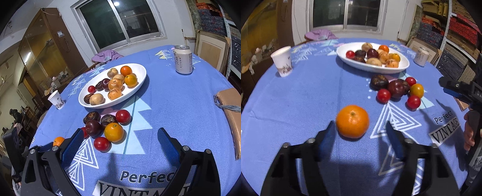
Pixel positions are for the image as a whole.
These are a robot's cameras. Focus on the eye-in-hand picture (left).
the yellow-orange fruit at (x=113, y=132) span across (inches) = 1.5
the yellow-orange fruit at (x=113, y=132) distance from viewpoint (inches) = 6.3
